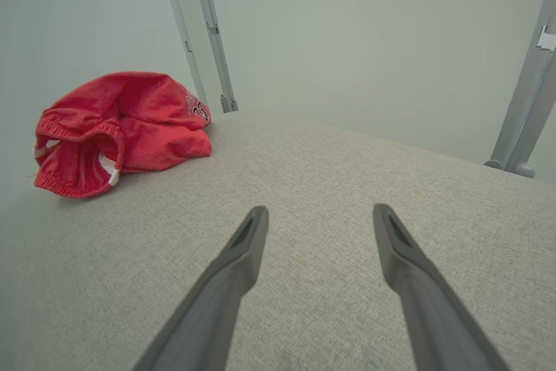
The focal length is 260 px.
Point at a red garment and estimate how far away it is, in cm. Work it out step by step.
Location: (109, 134)
Endpoints: (97, 78), (130, 172)
Span in the image = √((130 − 97)² + (172 − 78)²) = 100 px
Real span ≈ 12.1 cm
Distance = focal length × real span / span in the image = 260 × 12.1 / 100 = 31.5 cm
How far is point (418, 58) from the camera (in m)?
0.59
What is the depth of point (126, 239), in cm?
26.3
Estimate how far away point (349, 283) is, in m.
0.20
